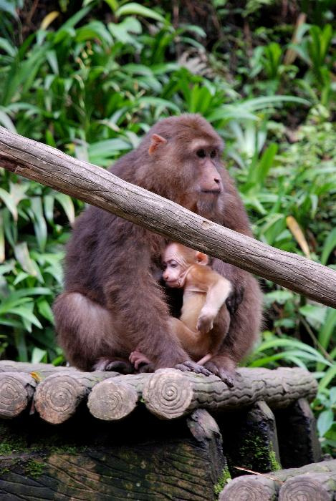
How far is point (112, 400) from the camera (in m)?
6.406
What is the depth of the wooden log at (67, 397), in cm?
655.1
